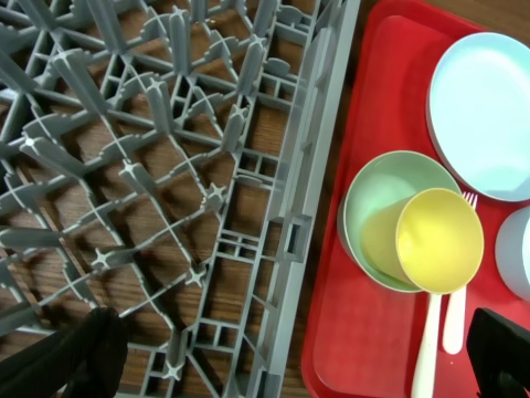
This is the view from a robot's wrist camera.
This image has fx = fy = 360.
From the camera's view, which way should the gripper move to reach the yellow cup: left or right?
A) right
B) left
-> A) right
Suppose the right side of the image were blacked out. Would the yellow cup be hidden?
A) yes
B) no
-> A) yes
